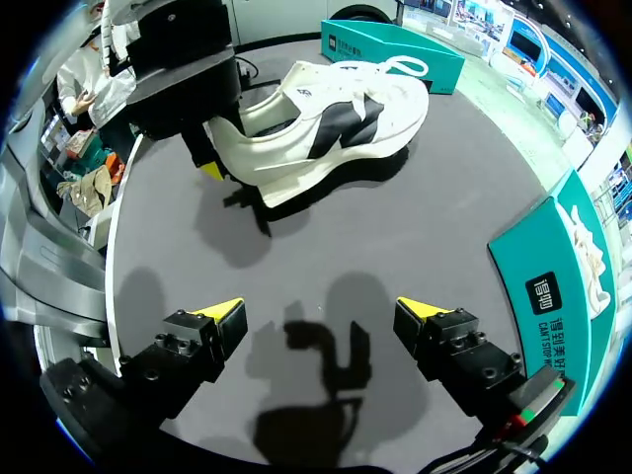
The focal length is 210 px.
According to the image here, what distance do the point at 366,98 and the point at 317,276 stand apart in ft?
0.710

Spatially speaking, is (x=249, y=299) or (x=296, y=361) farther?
(x=249, y=299)

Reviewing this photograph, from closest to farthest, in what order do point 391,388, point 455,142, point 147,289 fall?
point 391,388 → point 147,289 → point 455,142

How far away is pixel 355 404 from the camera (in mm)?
168

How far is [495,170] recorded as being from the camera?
31.4 cm

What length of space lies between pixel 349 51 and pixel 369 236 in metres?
0.499

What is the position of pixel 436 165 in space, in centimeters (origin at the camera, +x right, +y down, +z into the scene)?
(20.1, -10.7, 31.1)

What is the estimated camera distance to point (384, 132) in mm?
221

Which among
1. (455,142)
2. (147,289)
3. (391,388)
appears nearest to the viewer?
(391,388)

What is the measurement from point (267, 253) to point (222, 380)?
0.569ft

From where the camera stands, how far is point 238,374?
183 millimetres

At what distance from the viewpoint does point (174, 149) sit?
13.78 inches

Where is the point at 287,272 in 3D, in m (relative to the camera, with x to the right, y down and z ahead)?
(-0.038, 0.052, 0.239)

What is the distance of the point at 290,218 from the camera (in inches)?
10.62

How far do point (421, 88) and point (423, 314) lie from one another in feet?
0.941

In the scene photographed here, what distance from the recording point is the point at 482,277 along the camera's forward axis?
22.4 centimetres

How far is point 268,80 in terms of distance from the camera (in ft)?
1.509

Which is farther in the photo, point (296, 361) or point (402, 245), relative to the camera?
point (402, 245)

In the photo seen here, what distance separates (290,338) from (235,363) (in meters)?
0.076

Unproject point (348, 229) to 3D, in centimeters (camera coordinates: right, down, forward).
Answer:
(3.5, 0.3, 26.2)

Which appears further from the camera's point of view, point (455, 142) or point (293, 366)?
point (455, 142)

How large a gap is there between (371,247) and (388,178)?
116 millimetres

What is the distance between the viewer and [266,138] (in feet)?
0.583
